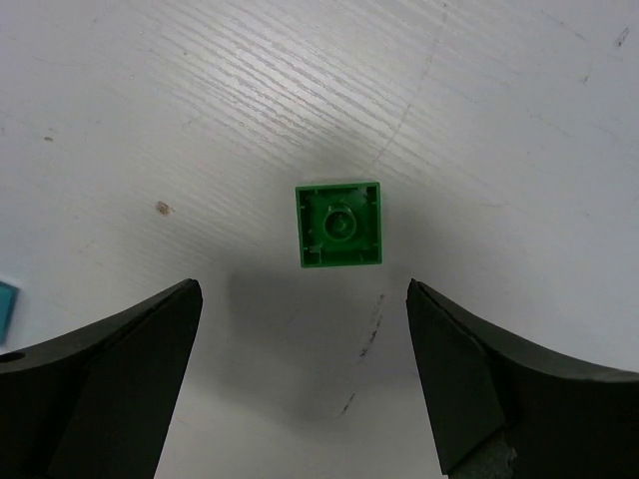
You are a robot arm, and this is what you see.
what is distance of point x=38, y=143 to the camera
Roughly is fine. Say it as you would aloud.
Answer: One hundred sixty-six millimetres
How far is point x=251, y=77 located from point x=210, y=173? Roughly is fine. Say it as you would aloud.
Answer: Forty-three millimetres
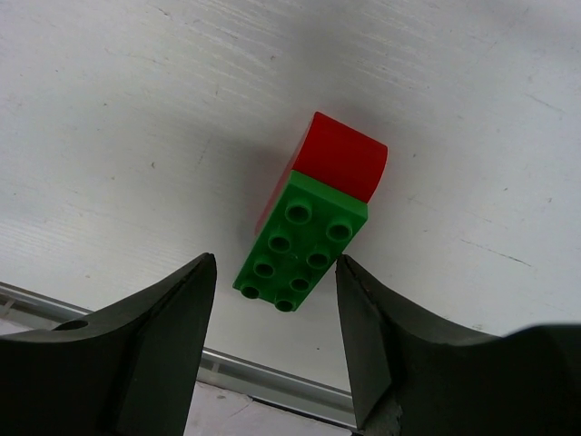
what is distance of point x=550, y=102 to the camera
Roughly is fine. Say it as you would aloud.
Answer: One hundred twenty-one millimetres
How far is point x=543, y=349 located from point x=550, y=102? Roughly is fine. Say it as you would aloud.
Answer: One hundred twenty-one millimetres
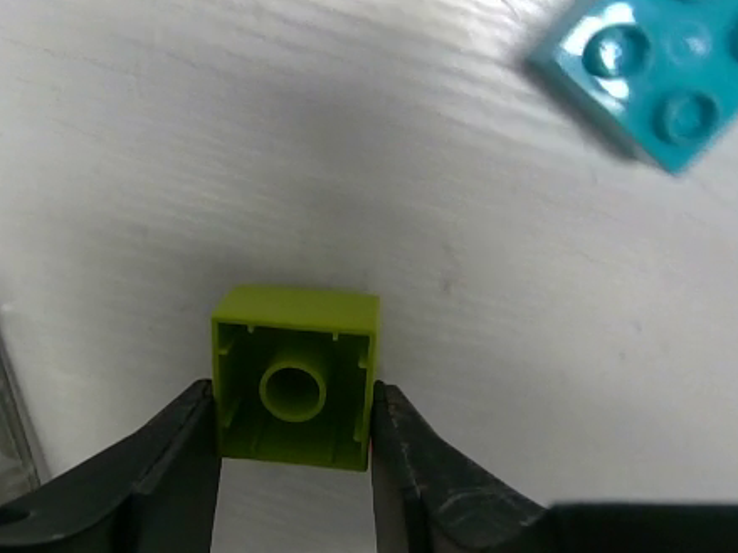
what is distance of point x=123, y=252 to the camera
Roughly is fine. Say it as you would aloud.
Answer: One hundred forty-four millimetres
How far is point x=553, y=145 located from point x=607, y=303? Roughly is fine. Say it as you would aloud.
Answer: Thirty-seven millimetres
